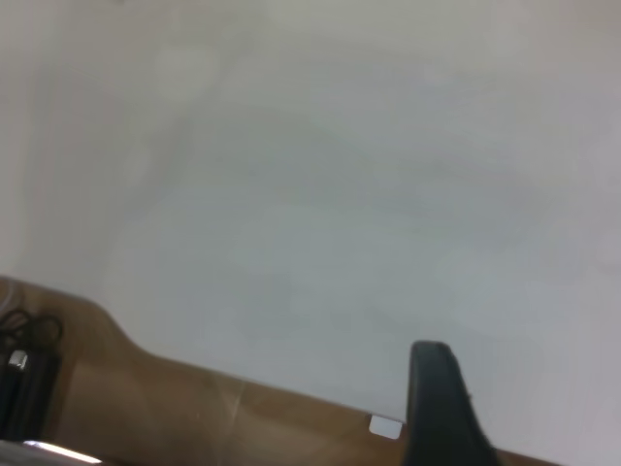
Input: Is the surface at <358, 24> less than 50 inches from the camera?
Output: yes
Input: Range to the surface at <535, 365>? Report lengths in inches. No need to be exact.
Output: 16
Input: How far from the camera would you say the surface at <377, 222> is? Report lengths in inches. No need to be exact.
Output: 17
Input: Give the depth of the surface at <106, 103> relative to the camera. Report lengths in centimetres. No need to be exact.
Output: 47
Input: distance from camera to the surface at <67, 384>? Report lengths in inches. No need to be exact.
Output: 56
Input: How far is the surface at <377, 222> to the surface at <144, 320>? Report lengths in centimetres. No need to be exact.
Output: 18
